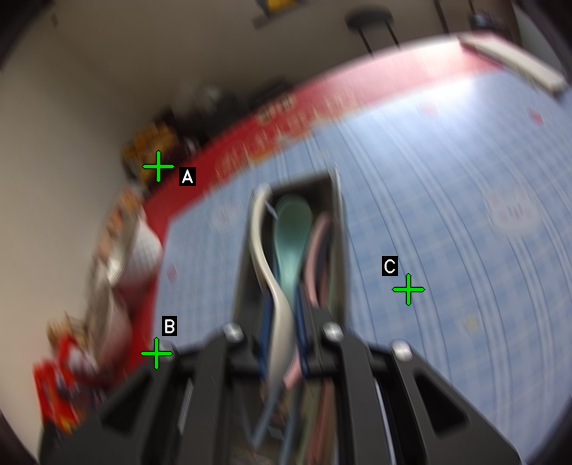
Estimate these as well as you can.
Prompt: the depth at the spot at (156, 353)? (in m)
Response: 0.062 meters

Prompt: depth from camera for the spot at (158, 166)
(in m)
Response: 0.663 meters

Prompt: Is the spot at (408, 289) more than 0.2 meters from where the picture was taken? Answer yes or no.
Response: No

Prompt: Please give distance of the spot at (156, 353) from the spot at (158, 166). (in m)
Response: 0.773 meters

